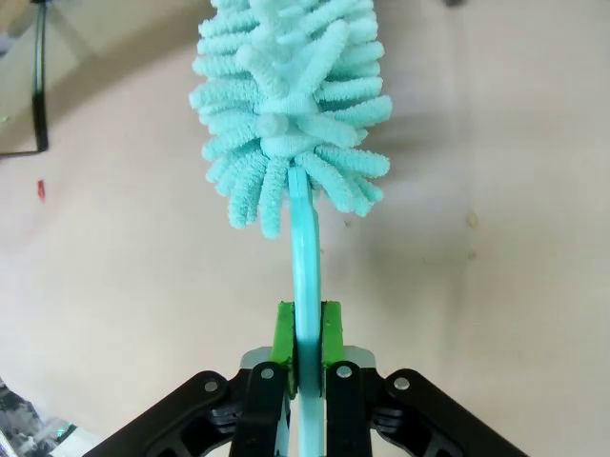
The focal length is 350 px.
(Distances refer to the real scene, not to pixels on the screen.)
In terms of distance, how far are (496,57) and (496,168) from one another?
0.231ft

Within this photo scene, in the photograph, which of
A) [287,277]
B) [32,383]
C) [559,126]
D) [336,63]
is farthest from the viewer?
[32,383]

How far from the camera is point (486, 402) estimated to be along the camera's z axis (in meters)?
0.228

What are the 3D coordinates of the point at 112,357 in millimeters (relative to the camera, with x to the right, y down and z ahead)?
(-223, 141, 340)

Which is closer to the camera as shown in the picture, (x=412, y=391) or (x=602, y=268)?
(x=412, y=391)

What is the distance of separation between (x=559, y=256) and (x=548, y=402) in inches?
5.16

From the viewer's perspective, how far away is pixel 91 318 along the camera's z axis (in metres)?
0.334

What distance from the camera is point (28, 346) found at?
42.7cm

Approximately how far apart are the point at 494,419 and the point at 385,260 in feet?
0.568

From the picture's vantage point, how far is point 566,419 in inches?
8.27

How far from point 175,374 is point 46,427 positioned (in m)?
2.297

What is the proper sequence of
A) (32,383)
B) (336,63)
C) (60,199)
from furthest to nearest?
(32,383)
(60,199)
(336,63)

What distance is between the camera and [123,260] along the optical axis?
0.294 metres

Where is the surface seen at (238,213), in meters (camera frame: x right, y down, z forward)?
(-0.025, -0.008, 0.129)

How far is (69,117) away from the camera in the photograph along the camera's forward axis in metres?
0.278

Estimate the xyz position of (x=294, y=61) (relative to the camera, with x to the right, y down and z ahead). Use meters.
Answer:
(-0.004, -0.059, 0.107)

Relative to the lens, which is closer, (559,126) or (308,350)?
(308,350)

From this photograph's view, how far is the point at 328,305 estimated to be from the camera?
136 mm

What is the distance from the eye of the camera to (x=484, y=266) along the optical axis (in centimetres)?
20.5

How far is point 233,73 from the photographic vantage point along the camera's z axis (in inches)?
4.52

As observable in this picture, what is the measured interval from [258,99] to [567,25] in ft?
0.692

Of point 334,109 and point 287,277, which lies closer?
point 334,109

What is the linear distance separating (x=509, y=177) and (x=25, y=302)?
0.599 m
